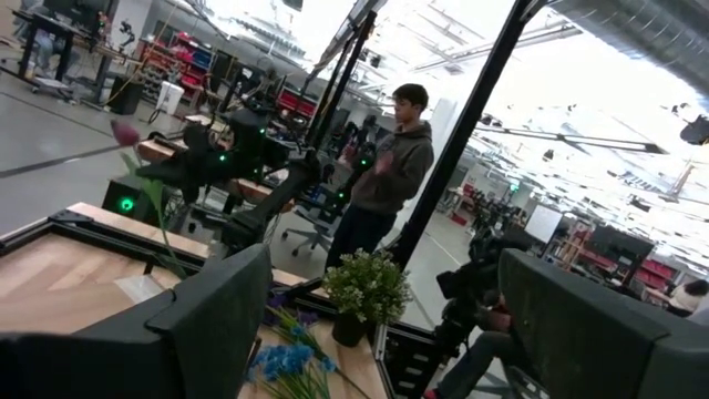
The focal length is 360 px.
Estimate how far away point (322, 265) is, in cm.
331.4
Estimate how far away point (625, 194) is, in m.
4.455
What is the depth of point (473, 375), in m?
2.224
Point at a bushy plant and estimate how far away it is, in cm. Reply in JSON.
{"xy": [366, 286], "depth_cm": 74.7}
